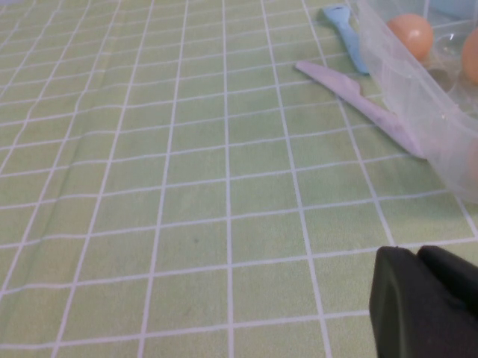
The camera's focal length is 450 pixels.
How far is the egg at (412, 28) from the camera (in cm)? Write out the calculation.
Physical size ~ 3.8 cm
Edge pixels: (400, 15), (430, 49)
Size in the image = sqrt((430 - 400)**2 + (49 - 15)**2) = 45 px
Depth = focal length * physical size / size in the image = 450 * 3.8 / 45 = 38.0 cm
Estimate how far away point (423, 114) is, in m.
0.283
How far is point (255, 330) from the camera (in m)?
0.240
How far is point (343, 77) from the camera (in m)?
0.398
